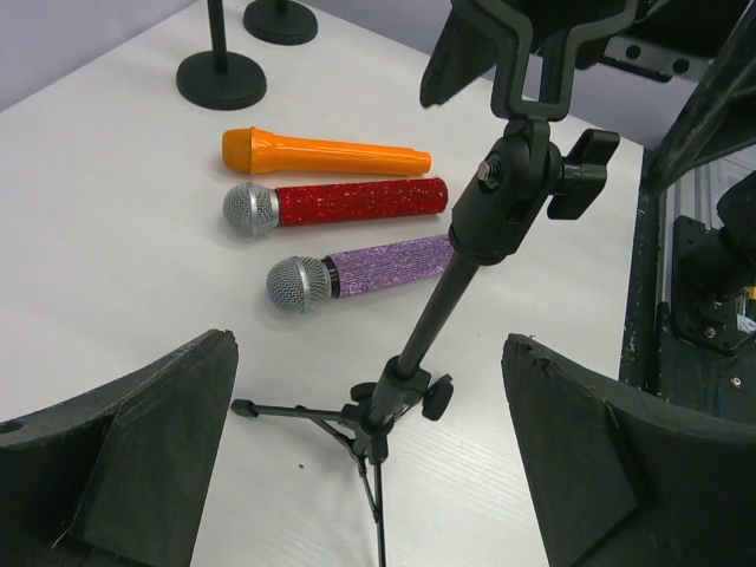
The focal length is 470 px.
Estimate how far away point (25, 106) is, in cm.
50.2
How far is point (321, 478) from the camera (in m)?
0.346
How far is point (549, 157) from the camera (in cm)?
11.8
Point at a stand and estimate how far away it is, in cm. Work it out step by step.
Position in the image: (281, 23)
Endpoints: (243, 22), (317, 22)
Apparent size = 317 - 243 = 74 px
Actual size ~ 10.7 cm
Distance = focal length * actual size / apparent size = 470 * 10.7 / 74 = 68.0 cm
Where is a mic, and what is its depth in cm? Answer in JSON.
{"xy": [253, 150], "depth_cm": 47.2}
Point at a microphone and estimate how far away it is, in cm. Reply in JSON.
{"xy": [255, 207], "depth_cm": 42.5}
